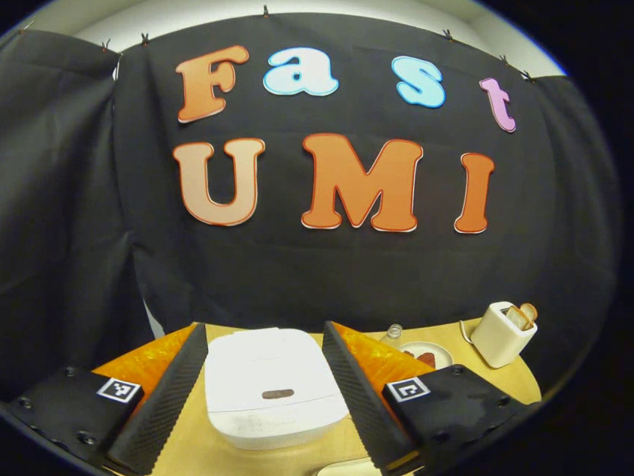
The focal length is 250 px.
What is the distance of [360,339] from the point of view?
5.00 inches

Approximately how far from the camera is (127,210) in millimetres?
718

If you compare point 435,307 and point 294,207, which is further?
point 435,307

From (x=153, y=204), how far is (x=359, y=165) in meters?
0.74

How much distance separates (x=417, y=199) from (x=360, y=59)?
55.0 cm

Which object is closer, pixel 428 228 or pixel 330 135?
pixel 330 135

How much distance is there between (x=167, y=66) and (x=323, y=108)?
25.03 inches

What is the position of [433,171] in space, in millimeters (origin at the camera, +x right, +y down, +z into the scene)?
(382, -228, 673)

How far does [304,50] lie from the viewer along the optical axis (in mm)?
563

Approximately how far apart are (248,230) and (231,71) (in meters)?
0.62

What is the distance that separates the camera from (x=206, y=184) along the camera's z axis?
69.9cm

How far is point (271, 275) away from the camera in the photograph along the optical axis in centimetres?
78.1

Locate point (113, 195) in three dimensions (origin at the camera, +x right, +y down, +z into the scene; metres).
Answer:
(-0.762, -0.182, 0.655)

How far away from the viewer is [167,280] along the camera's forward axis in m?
0.84

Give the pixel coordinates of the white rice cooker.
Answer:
(270, 389)

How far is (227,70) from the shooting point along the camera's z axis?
22.65 inches

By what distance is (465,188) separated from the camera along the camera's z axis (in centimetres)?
68.6
